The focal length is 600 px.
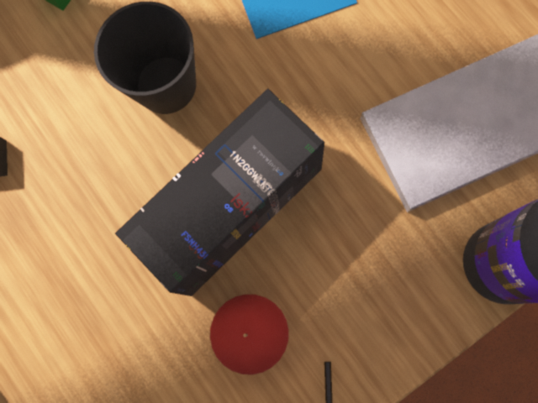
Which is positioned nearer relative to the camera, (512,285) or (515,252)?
(515,252)

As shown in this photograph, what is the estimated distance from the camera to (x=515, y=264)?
42.3cm

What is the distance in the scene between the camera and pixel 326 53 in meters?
0.601

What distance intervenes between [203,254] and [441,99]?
0.269 meters

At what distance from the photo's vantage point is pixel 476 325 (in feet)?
1.787

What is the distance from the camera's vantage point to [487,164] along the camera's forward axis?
55.0 centimetres

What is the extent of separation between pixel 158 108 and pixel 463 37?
0.307 metres

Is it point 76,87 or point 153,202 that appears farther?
point 76,87

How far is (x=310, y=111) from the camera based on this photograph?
59.1 centimetres

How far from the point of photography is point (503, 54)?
0.569 metres

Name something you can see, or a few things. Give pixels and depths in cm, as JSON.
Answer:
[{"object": "box", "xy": [224, 196], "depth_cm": 48.2}]

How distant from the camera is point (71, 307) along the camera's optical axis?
56.9cm

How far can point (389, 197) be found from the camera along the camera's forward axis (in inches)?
22.47

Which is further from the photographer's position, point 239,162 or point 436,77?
point 436,77

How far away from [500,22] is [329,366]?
37.3 cm

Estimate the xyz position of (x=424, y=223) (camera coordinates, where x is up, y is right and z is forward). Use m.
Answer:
(-0.021, 0.145, 0.564)

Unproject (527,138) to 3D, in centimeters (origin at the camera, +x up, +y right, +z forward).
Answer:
(5.7, 23.6, 55.3)

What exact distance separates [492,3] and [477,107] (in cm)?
12.0
